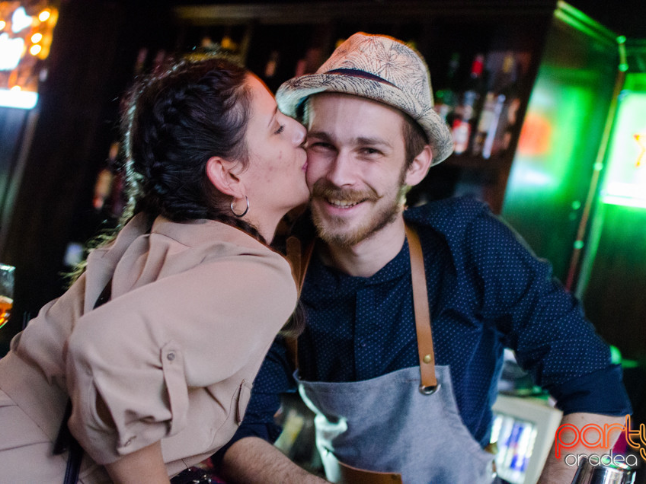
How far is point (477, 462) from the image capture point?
1.49 meters

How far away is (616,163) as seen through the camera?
3.17 metres

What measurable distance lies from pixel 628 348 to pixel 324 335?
215cm

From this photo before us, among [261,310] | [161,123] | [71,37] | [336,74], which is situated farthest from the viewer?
[71,37]

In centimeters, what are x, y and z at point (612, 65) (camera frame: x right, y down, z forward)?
(141, -87, 312)

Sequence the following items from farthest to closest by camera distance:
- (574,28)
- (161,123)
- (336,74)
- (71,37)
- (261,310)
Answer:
1. (71,37)
2. (574,28)
3. (336,74)
4. (161,123)
5. (261,310)

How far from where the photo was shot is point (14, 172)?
3.87 metres

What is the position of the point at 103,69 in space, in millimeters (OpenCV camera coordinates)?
(-1369, -1074, 3931)

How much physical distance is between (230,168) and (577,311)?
0.86 m

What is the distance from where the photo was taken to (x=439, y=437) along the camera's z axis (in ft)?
4.81

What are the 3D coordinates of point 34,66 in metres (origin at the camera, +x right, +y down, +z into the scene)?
(-1.78, -1.08, 3.89)

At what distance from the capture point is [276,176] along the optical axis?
126cm

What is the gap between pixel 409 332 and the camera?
4.95ft

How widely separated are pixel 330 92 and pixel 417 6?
1666mm

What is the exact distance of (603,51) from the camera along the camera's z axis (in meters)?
3.01

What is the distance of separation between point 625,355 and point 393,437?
210 cm

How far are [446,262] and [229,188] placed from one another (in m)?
0.62

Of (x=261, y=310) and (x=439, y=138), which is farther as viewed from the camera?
(x=439, y=138)

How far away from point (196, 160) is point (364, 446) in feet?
2.59

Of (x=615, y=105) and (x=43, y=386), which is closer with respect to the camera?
(x=43, y=386)

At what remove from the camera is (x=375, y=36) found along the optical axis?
5.08ft

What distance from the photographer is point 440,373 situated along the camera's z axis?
1479 millimetres

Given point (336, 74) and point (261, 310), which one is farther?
point (336, 74)
